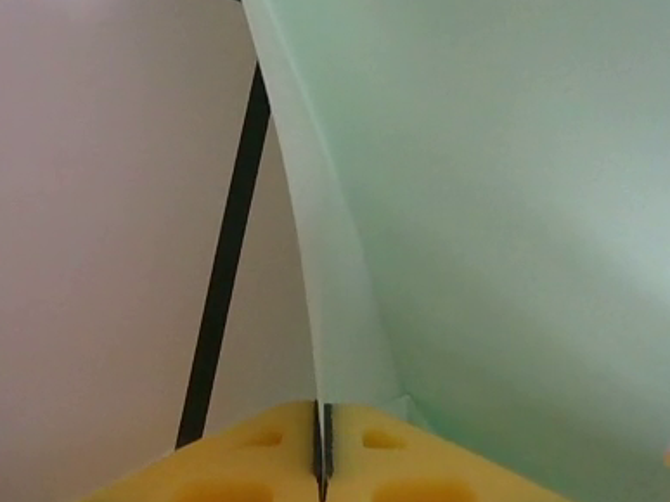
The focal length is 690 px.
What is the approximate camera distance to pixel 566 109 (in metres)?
0.098

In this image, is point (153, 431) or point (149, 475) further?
point (153, 431)

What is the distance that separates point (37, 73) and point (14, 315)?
30mm

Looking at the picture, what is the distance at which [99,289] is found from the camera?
0.296 feet

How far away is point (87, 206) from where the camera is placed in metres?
0.087

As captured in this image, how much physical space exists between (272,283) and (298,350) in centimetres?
1.2

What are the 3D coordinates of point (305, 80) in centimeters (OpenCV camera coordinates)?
(-0.4, -2.5, 9.8)

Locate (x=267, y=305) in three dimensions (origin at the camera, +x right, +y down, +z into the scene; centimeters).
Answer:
(-1.0, 0.8, 10.5)

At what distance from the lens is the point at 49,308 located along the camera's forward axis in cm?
8.7

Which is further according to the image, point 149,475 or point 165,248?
point 165,248

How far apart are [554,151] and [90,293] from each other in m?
0.068

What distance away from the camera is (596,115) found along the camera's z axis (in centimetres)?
9.8

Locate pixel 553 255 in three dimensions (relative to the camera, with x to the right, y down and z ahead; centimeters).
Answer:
(3.2, 0.0, 10.2)

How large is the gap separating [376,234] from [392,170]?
10mm

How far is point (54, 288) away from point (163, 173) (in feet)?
0.067

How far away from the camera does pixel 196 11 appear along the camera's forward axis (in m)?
0.091

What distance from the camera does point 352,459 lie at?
77 millimetres

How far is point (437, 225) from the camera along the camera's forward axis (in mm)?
102

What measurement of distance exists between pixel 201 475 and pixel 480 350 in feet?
0.166

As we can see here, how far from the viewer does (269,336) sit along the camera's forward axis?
10.6cm

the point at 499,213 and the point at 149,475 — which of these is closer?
the point at 149,475
